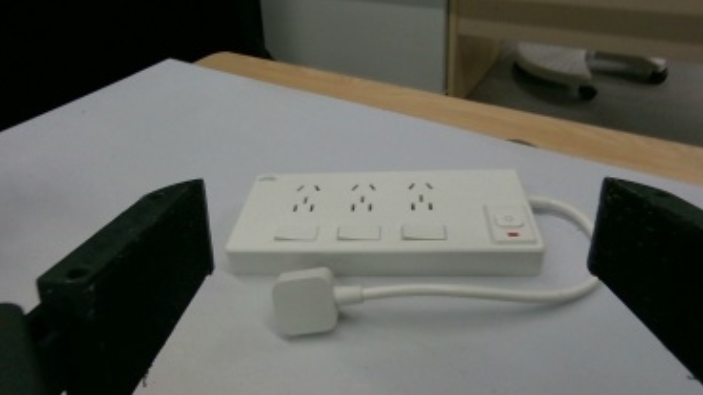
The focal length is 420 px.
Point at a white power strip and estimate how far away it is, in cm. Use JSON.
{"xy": [423, 222], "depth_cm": 28.9}
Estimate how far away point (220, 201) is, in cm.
36.6
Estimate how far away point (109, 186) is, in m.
0.399
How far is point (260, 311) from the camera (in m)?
0.270
